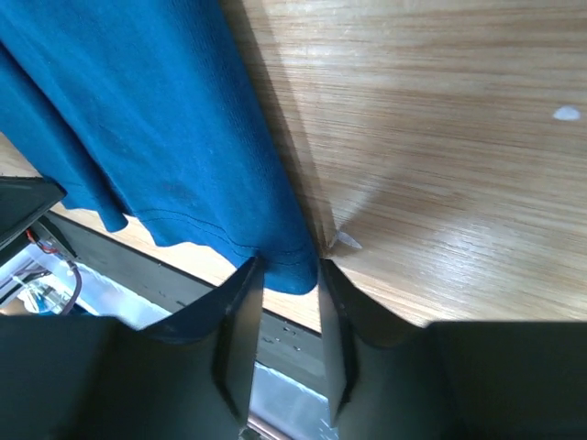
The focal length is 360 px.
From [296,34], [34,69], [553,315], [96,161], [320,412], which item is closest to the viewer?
[296,34]

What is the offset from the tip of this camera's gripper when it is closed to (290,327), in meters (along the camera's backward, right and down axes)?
(-0.090, 0.000, 0.054)

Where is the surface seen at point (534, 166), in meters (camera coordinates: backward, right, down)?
(-0.081, 0.055, -0.012)

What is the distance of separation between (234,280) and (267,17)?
0.238 feet

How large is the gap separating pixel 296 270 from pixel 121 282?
1.173 feet

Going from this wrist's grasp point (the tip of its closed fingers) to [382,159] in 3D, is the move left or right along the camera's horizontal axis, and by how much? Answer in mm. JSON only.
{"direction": "right", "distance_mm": 28}

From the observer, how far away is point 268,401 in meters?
0.46

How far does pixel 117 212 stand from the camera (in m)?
0.22

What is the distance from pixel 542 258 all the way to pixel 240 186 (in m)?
0.09

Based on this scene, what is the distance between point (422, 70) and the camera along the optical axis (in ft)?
0.26

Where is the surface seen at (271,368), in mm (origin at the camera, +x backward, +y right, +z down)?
(-340, -22, 142)

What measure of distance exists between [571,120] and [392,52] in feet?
0.13

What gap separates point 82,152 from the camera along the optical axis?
0.20 m

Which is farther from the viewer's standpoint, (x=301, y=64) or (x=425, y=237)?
(x=425, y=237)

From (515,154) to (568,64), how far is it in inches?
0.84

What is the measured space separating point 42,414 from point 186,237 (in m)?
0.17

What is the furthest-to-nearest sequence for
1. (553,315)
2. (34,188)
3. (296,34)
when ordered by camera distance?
(34,188)
(553,315)
(296,34)

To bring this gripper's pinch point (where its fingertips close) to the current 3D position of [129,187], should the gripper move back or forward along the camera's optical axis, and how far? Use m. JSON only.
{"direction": "forward", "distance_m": 0.031}

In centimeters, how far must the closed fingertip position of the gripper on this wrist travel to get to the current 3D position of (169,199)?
6.8

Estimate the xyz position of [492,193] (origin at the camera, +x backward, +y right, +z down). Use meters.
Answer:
(-0.092, 0.051, -0.007)

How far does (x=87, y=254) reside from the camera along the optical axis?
1.355ft

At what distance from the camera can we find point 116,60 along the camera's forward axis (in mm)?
120

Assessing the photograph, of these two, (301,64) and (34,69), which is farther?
(34,69)

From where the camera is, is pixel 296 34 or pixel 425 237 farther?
pixel 425 237

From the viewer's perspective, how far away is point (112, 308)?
620 mm

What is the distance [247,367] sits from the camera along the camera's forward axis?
0.315 ft

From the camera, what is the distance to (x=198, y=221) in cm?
16.9
